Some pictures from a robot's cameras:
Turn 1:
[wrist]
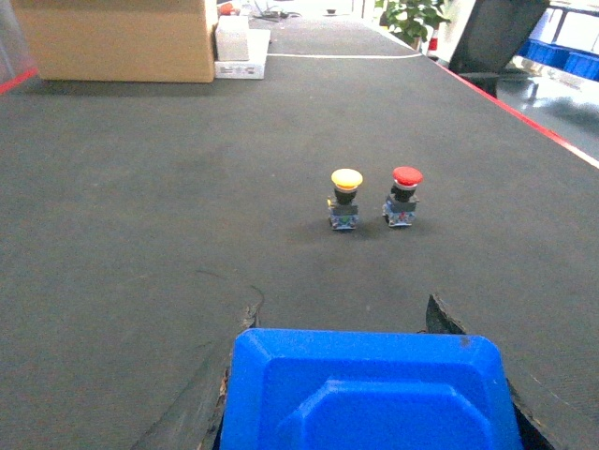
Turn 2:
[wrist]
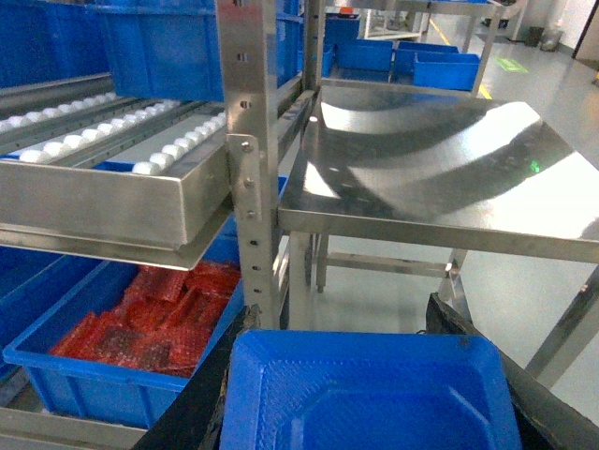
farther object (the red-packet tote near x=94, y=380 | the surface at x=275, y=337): the red-packet tote near x=94, y=380
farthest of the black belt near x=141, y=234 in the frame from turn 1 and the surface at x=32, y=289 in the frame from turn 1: the black belt near x=141, y=234 in the frame from turn 1
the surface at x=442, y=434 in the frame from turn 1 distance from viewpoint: 6 cm
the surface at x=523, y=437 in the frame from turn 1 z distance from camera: 6 cm
